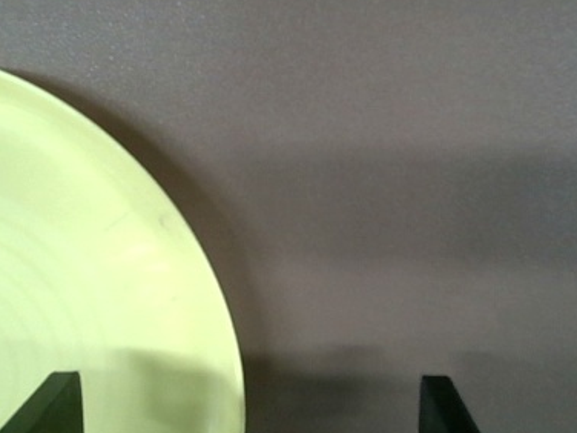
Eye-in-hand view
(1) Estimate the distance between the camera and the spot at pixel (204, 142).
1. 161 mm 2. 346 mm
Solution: 1
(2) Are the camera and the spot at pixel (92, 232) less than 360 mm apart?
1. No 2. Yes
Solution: 2
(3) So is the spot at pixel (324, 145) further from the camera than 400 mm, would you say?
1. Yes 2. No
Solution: 2
